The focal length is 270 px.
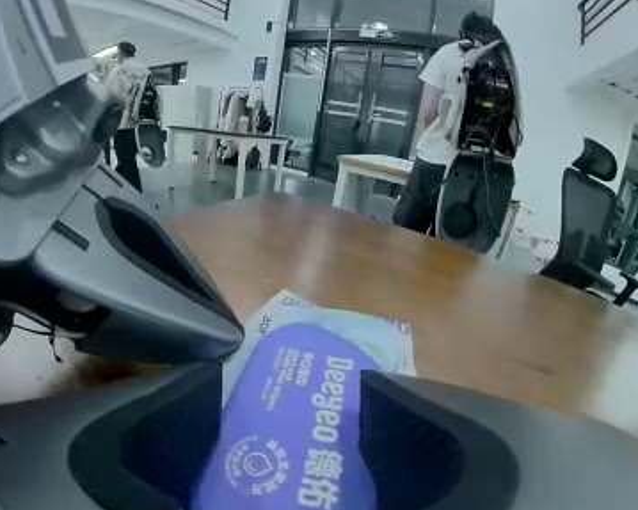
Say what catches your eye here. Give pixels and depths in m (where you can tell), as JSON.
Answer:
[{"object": "person", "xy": [439, 91]}, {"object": "lid", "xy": [283, 436], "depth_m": 0.089}]

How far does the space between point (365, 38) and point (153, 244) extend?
4.871 metres

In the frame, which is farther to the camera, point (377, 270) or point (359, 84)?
point (359, 84)

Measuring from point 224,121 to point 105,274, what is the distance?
5.124 m

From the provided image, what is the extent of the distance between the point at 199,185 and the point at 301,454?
12.141 ft

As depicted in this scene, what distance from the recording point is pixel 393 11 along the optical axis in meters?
3.186

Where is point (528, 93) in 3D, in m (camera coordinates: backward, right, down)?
(-2.768, 2.856, -2.091)

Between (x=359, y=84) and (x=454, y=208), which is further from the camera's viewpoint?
(x=359, y=84)

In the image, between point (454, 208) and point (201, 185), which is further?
point (201, 185)

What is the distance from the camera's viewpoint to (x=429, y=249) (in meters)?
0.401

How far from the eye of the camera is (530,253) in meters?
3.262

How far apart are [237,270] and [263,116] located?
4.811 meters

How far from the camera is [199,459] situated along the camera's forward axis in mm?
74

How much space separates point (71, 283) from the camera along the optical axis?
0.062m

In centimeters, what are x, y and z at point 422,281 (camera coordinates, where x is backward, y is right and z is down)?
(-29.8, 11.7, 3.1)

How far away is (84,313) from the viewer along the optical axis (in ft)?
0.235

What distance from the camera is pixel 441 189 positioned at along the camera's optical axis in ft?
3.329

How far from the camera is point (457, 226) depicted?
103.7 cm
